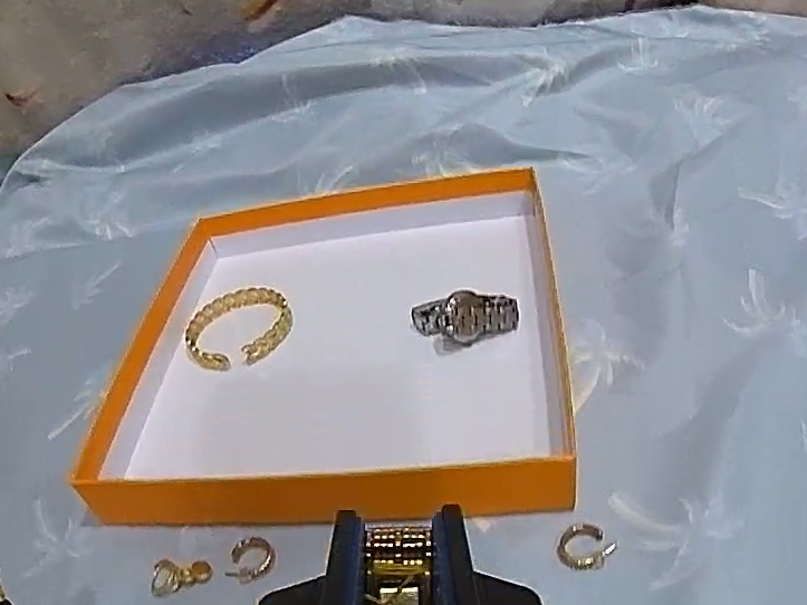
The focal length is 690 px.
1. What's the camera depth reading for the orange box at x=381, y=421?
30.2 centimetres
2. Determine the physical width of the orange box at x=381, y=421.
21.4 centimetres
